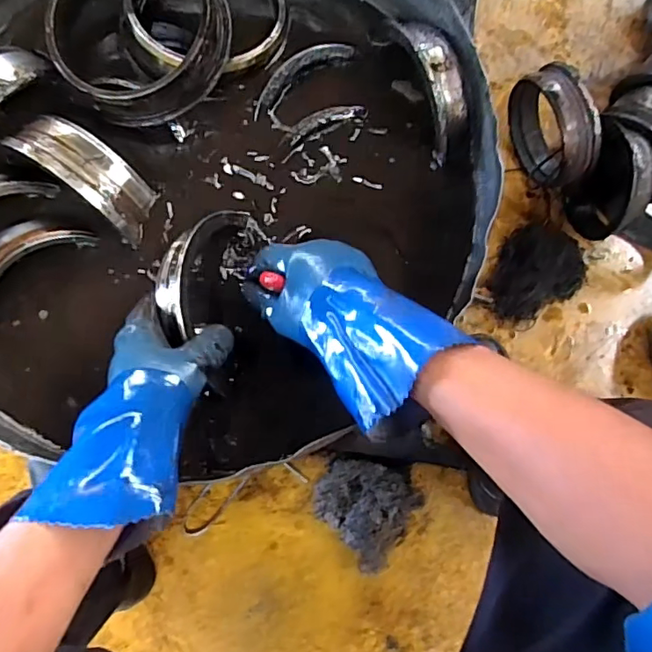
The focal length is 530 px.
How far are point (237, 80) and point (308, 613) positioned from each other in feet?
2.425

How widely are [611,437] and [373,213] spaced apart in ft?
1.066

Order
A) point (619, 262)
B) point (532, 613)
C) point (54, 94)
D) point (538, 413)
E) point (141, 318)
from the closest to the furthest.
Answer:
point (538, 413) → point (532, 613) → point (141, 318) → point (54, 94) → point (619, 262)

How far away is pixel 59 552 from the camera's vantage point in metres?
0.329

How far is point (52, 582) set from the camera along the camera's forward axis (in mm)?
324

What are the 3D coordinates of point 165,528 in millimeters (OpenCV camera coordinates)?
(-248, 314, 818)

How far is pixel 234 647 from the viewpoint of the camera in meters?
0.783

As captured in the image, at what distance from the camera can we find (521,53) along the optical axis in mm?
977

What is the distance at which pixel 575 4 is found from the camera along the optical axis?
99.5cm

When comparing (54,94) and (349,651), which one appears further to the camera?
(349,651)

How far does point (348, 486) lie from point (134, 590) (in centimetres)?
33.0

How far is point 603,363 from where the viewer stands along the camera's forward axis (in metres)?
0.899

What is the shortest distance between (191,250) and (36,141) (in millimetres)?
193

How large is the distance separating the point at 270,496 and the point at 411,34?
2.148 feet

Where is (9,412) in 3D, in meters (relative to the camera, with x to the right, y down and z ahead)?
(-0.296, 0.081, 0.493)

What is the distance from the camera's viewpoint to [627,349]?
916mm

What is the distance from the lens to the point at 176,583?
80.1 centimetres

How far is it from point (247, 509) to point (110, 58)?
641 millimetres

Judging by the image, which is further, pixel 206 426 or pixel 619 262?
pixel 619 262

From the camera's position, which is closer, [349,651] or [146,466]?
[146,466]

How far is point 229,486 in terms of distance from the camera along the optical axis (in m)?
0.826

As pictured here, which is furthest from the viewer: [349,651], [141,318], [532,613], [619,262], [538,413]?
[619,262]

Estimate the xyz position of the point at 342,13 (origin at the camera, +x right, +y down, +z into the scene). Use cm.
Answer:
(1.9, -36.6, 62.0)
